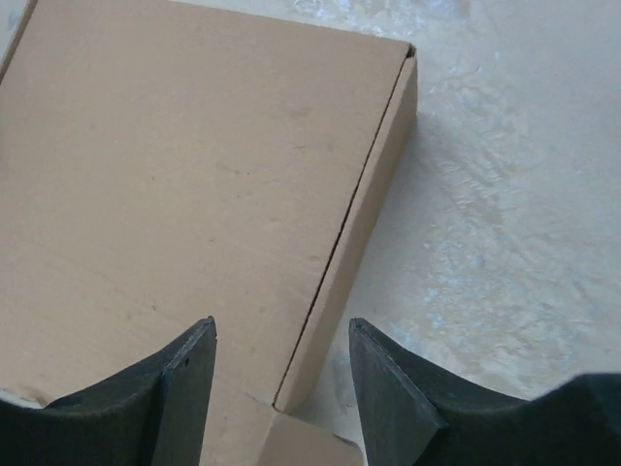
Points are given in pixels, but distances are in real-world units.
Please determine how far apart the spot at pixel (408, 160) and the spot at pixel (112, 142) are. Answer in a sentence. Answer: A string stretched from the spot at pixel (408, 160) to the spot at pixel (112, 142) would measure 17.3 centimeters.
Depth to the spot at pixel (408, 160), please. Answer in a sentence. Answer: The distance between the camera and the spot at pixel (408, 160) comes out to 25.7 centimeters.
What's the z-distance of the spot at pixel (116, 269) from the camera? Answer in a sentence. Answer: The spot at pixel (116, 269) has a depth from the camera of 22.0 centimeters.
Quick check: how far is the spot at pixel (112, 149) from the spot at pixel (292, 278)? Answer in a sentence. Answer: Taking depth into account, the spot at pixel (112, 149) and the spot at pixel (292, 278) are 13.0 centimeters apart.
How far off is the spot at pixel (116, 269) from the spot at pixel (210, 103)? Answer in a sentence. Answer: The segment joining the spot at pixel (210, 103) and the spot at pixel (116, 269) has a length of 10.2 centimeters.
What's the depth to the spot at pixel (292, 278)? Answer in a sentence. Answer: From the viewpoint of this photo, the spot at pixel (292, 278) is 19.7 centimeters away.
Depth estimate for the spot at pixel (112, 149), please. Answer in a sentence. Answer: The spot at pixel (112, 149) sits 23.4 centimeters from the camera.
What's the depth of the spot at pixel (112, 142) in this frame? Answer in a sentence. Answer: Seen from the camera, the spot at pixel (112, 142) lies at a depth of 23.5 centimeters.
